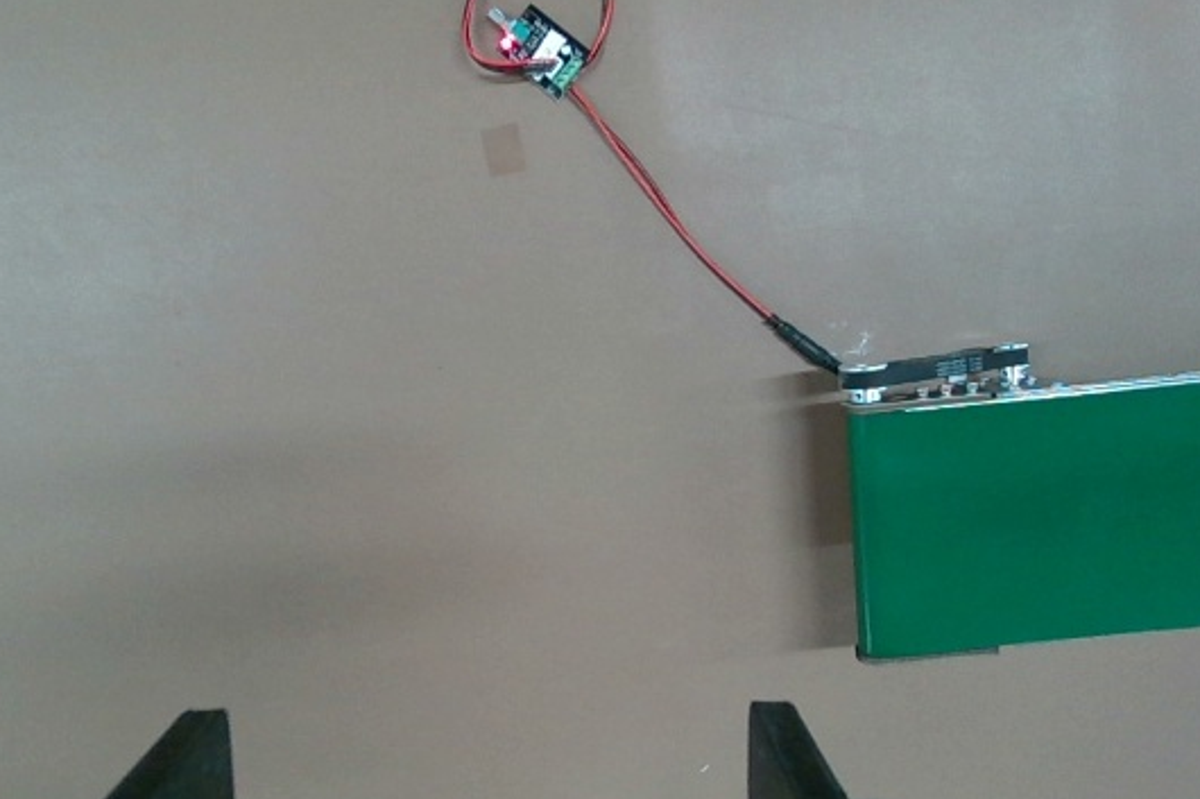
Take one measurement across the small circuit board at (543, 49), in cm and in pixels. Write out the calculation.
Physical span ≈ 6.1 cm
Opposite edges: (501, 12), (576, 78)
Span in the image = √((576 - 501)² + (78 - 12)²) = 100 px
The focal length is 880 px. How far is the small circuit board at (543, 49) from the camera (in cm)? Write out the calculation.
Depth = focal length · physical span / span in the image = 880 · 6.1 / 100 = 53.7 cm
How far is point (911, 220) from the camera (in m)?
0.55
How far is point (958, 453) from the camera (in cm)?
50.4
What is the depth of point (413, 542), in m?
0.59
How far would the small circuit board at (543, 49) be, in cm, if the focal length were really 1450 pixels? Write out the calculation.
Depth = focal length · physical span / span in the image = 1450 · 6.1 / 100 = 88.5 cm
